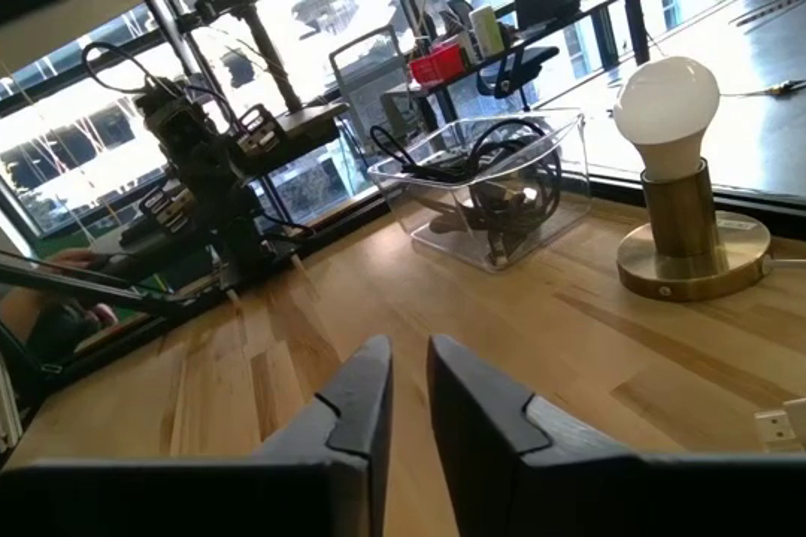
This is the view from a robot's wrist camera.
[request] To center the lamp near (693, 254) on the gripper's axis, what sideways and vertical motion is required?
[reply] right: 21.7 centimeters; down: 5.3 centimeters
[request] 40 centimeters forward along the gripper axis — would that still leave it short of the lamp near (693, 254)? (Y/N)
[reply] N
